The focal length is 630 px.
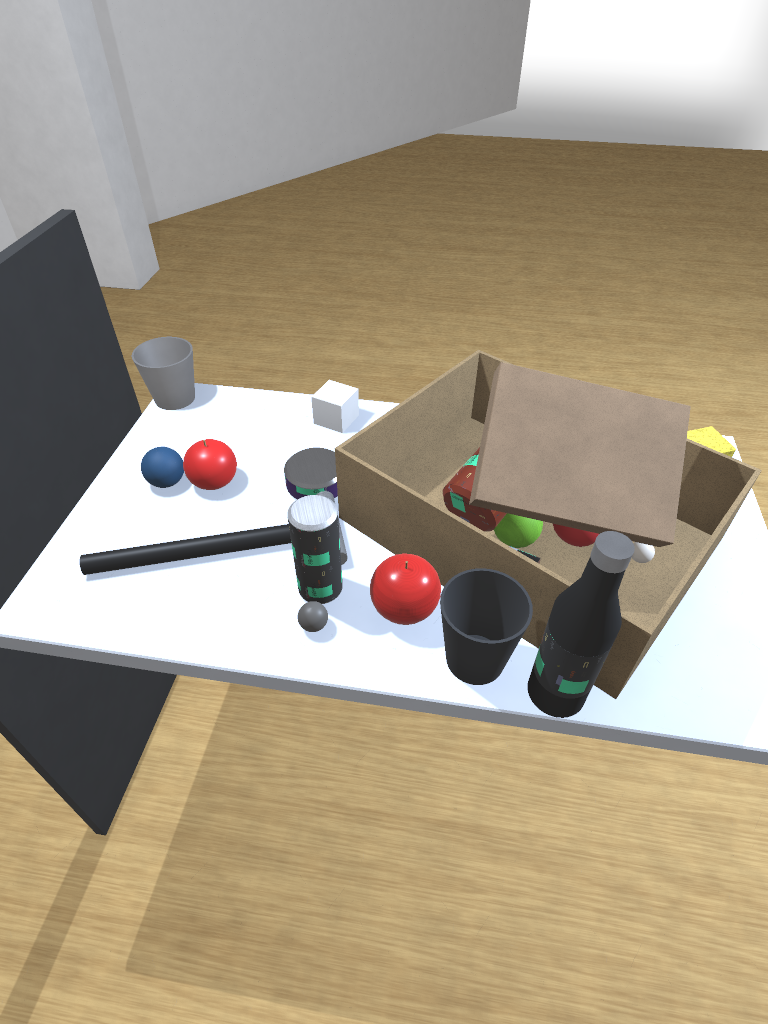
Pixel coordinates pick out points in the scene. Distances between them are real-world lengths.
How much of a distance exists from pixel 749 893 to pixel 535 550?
0.865m

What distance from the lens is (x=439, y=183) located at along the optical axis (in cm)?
378.5

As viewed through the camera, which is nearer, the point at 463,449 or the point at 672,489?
the point at 672,489

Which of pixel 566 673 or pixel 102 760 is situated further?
pixel 102 760

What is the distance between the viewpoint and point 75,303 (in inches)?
36.05

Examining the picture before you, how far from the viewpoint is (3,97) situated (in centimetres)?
230.4

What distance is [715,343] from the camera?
2486mm

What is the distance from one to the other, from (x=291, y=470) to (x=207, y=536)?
0.480ft

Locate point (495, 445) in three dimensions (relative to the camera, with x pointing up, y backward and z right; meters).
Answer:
(0.071, -0.672, 0.120)

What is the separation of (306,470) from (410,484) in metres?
0.146

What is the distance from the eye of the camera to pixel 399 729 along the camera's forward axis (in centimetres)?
134.7

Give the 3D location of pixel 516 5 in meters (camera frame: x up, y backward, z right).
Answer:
(3.630, -4.479, 0.950)

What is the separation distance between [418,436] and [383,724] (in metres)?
0.739

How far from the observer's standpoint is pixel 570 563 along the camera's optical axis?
2.552 feet

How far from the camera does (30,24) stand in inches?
83.72

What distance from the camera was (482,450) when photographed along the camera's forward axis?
2.235ft

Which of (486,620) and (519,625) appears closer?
(519,625)
